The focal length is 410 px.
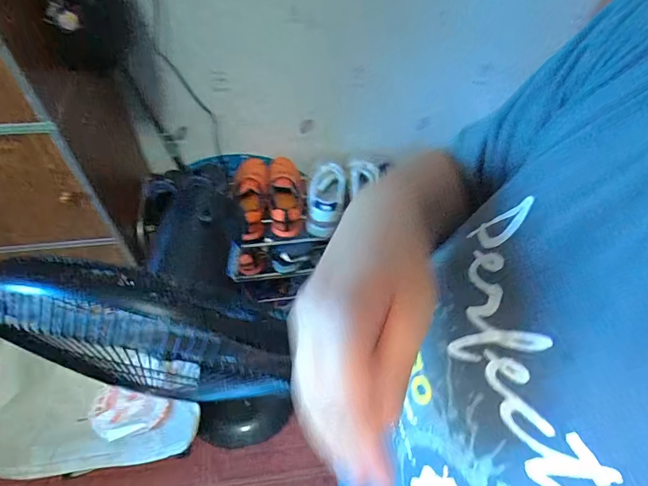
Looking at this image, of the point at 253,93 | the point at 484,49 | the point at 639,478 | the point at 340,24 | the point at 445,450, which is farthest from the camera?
the point at 484,49

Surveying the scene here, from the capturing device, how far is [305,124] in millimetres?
1038

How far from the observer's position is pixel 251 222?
962 millimetres

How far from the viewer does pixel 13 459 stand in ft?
2.980

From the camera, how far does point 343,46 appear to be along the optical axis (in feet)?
3.033

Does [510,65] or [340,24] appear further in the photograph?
[510,65]

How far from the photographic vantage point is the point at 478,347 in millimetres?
225

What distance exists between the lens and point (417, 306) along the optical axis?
0.184m

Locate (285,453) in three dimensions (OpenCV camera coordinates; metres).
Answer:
(-0.108, 0.594, 1.154)

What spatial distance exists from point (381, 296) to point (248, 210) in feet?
2.679

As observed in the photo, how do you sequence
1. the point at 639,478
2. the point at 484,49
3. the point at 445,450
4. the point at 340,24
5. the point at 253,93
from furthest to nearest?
the point at 484,49
the point at 253,93
the point at 340,24
the point at 445,450
the point at 639,478

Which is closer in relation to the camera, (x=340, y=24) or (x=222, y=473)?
(x=340, y=24)

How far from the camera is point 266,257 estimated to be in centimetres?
107.9

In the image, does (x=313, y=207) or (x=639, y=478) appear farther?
(x=313, y=207)

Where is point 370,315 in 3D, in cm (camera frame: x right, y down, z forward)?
(2.0, 3.0, 17.2)

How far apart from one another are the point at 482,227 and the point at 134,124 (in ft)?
3.021

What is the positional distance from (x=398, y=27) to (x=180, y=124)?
22.36 inches

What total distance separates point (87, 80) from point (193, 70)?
20.7 cm

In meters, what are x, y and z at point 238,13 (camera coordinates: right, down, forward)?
(-0.158, -0.426, 0.759)

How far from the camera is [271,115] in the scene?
102.8cm

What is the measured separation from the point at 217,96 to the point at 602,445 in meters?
0.958

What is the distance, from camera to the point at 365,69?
100.1 cm

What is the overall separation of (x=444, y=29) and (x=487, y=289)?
0.994m
